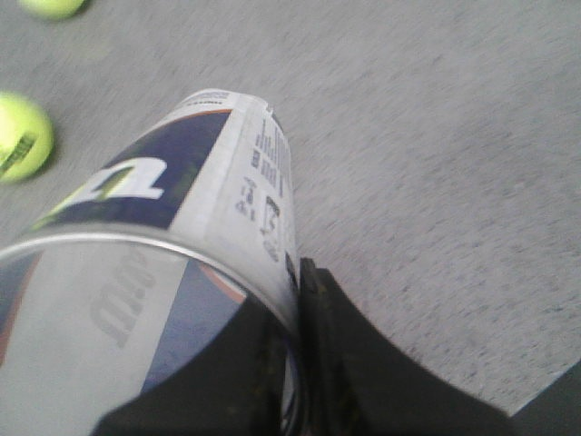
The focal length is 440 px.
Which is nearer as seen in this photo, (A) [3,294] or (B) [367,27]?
(A) [3,294]

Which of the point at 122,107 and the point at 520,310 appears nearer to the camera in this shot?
the point at 520,310

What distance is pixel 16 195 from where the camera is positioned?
36.0 cm

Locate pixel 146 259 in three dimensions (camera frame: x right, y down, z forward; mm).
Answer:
(-50, 21, 156)

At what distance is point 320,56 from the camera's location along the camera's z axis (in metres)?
0.408

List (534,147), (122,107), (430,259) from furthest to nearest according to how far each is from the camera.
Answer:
(122,107), (534,147), (430,259)

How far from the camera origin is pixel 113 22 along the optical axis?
1.440 feet

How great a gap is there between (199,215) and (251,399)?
0.049 m

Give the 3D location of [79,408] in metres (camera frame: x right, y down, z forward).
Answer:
(-0.059, 0.059, 0.126)

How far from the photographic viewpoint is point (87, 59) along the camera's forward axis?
420 mm

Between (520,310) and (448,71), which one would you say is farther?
(448,71)

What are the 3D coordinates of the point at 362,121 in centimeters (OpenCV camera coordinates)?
(6.0, -6.5, 37.6)

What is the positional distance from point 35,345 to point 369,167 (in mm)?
275

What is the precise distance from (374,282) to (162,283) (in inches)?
7.69

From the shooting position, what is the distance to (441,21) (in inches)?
16.48

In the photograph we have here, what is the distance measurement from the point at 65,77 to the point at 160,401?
16.56 inches

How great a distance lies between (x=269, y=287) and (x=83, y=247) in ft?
0.236

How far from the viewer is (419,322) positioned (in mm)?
304

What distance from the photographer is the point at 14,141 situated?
12.80 inches

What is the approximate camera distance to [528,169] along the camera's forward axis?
34.8 cm

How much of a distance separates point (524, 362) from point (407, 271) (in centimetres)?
9.2

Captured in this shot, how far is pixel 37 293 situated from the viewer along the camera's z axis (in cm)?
12.8

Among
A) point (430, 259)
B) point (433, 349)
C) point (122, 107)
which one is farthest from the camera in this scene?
point (122, 107)
